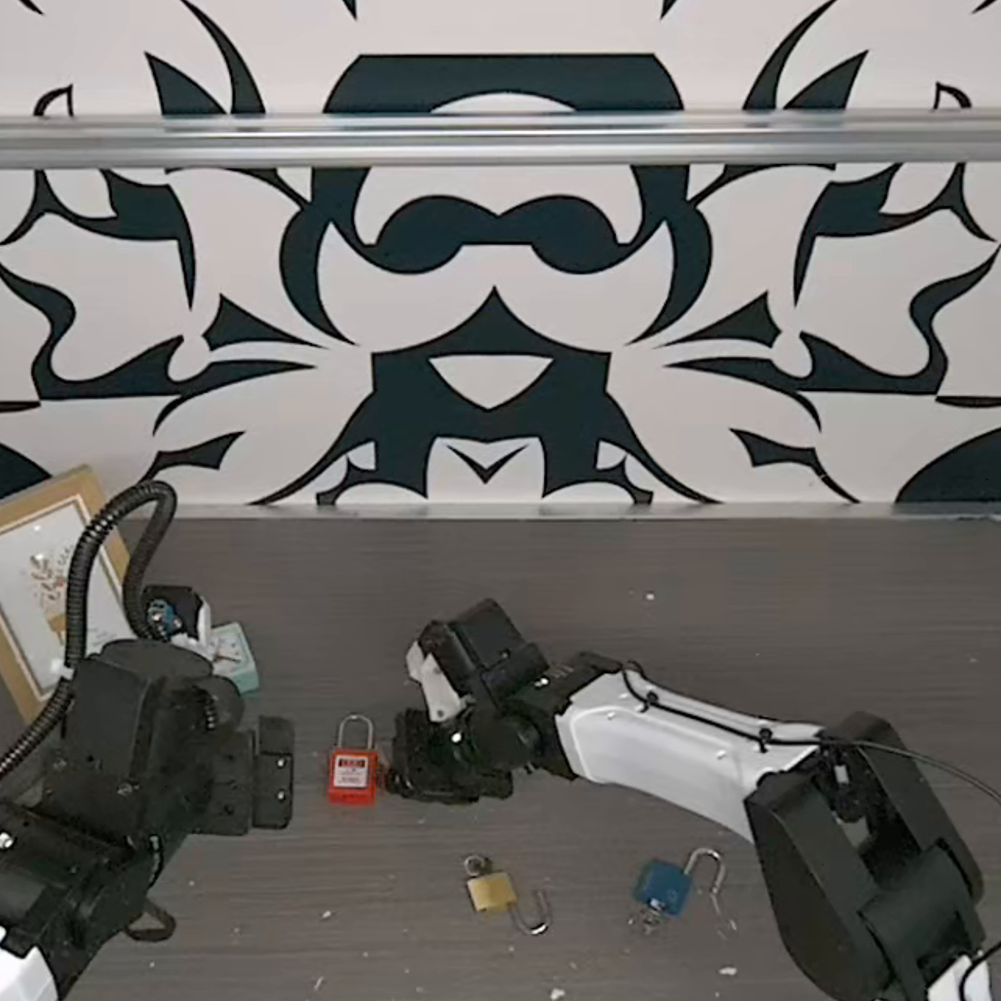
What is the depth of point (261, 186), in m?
1.002
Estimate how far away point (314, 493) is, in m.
1.277
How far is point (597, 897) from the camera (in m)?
0.960
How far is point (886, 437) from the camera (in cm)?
123.0
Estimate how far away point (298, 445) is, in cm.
123.3
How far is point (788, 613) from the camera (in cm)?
121.4
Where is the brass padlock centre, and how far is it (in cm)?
(490, 894), 96.2 cm
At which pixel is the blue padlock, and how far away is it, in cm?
(664, 884), 96.4 cm
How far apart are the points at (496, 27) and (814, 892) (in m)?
0.688
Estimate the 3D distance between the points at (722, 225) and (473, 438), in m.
0.323
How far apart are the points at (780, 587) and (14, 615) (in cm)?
75.0
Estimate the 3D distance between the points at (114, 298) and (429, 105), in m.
0.340
